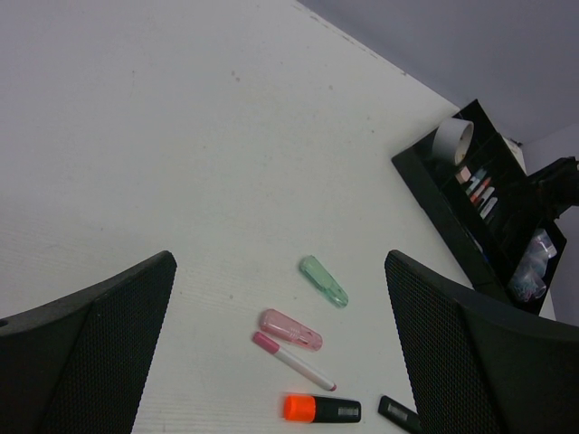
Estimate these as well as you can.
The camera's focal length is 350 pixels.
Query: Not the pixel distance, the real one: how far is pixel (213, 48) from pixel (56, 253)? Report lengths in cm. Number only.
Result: 34.5
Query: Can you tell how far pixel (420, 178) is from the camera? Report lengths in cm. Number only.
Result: 60.6
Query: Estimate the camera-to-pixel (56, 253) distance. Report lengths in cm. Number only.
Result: 32.7
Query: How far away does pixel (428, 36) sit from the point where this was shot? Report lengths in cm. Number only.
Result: 70.7
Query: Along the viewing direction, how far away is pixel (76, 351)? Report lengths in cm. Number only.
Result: 8.7
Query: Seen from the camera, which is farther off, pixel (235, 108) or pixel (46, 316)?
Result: pixel (235, 108)
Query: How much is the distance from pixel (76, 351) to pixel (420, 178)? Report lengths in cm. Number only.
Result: 59.3
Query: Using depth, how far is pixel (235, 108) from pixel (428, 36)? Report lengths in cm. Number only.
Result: 46.8
